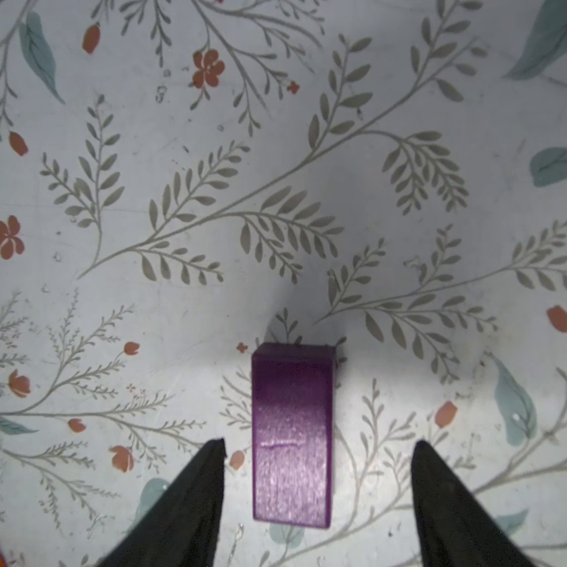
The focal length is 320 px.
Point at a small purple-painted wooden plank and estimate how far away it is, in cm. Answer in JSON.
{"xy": [291, 431], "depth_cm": 10.9}
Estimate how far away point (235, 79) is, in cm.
11.5
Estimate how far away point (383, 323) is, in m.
0.117
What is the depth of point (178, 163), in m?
0.121
